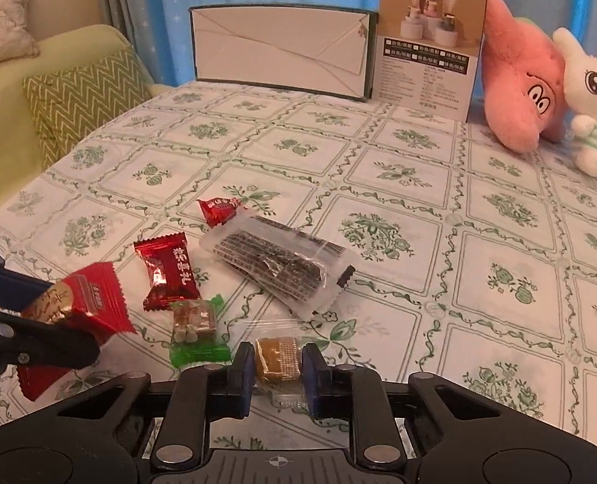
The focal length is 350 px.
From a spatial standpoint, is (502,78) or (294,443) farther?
(502,78)

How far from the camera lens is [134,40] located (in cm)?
112.5

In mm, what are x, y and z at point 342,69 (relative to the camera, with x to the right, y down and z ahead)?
(60, -226, 423)

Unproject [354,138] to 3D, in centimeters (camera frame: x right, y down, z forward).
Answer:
(5.7, -10.5, 34.8)

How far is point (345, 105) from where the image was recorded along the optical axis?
42.6 cm

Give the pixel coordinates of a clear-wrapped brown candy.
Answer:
[277, 356]

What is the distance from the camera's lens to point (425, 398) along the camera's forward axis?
75 millimetres

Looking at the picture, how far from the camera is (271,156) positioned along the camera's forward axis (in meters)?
0.317

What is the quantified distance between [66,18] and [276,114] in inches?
52.18

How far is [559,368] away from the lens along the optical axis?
0.520 ft

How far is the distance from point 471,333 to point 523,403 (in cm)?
5.1

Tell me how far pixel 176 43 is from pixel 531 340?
1.308m

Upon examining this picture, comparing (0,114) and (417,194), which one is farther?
(0,114)

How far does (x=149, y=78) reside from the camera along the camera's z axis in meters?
1.178

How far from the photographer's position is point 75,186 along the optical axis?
0.291 m

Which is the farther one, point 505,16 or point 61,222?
point 505,16

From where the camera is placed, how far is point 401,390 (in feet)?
0.280

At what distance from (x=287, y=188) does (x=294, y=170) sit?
0.087 ft
